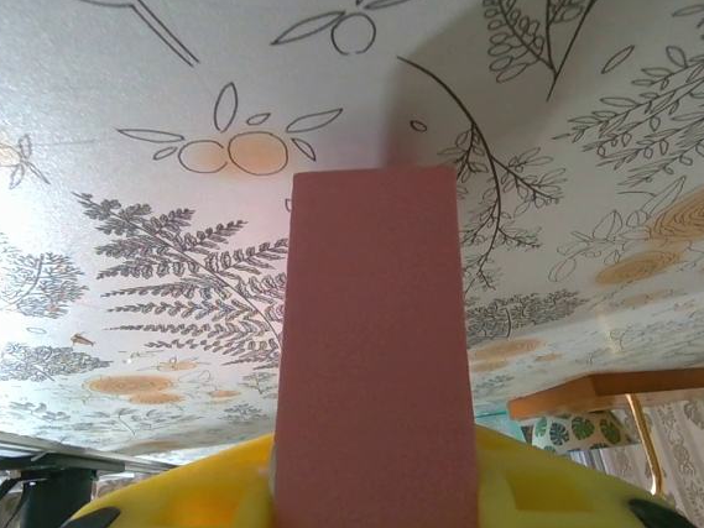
How much distance separates the camera from the point at (253, 163)?
approx. 9.3 cm
The paper box seen at (375, 335) or the point at (665, 333), which one's closer?
the paper box seen at (375, 335)
Distance, the point at (72, 493) to the paper box seen at (375, 335)?
approx. 57.1 cm
Camera-to-point at (681, 241) range?
approx. 15.2 cm
Using depth, how far is the point at (77, 95) from the point at (253, 163)?
approx. 3.0 cm
